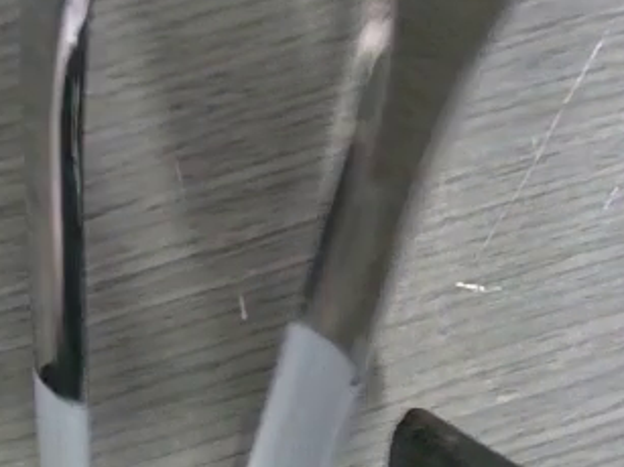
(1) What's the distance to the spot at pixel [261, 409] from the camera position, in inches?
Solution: 6.1
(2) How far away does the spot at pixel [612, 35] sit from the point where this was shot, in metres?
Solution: 0.149
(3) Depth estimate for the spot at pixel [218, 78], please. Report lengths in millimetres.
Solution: 137
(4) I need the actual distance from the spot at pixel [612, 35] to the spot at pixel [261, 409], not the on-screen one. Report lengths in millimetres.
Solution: 83
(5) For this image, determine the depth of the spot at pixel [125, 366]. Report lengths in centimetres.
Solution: 14.7
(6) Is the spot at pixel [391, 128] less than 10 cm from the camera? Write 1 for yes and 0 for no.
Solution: 0
